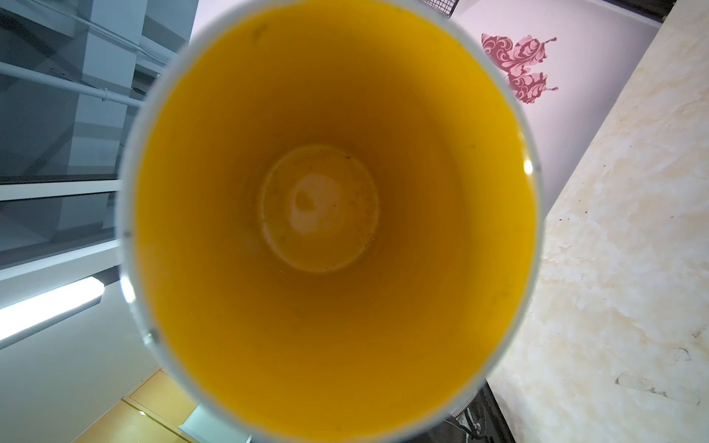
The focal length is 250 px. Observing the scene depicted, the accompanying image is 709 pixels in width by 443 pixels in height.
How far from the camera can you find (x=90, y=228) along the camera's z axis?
2102 mm

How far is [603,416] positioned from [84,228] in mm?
3029

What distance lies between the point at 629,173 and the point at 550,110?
0.223 meters

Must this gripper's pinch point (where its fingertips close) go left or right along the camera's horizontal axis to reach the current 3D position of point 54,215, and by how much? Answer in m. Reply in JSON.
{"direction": "left", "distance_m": 2.189}

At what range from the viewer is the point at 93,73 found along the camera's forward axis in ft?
5.482

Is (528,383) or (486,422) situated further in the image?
(486,422)

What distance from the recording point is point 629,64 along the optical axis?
1.627ft

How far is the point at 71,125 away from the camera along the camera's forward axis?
1673 millimetres

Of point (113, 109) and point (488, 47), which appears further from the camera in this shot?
point (113, 109)

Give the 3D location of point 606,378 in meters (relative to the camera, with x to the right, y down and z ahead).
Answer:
(0.311, 0.187, 0.294)

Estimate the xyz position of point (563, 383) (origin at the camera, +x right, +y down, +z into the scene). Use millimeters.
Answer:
(300, 221, 338)

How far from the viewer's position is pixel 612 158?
16.19 inches

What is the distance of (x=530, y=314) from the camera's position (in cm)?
44.2

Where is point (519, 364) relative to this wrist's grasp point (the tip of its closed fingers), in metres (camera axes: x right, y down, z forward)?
(0.297, 0.194, 0.324)

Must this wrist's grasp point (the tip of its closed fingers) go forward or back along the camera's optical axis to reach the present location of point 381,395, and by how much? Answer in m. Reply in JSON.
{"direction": "back", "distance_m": 0.037}

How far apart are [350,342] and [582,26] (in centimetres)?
75.7

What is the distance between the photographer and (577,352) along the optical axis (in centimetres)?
33.8

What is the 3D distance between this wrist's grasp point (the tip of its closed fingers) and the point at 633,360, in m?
0.388

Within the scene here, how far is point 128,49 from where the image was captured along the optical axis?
71.27 inches

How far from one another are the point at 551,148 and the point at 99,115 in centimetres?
260.9

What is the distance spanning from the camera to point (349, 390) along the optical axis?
0.059 m

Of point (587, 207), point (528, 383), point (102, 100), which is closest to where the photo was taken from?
point (528, 383)

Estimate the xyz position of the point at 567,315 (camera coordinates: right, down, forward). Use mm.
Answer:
(337, 148, 373)

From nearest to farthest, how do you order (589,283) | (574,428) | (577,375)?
1. (574,428)
2. (577,375)
3. (589,283)

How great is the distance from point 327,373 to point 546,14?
2.460 ft

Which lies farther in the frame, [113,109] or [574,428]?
[113,109]

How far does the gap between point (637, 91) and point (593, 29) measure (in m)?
0.176
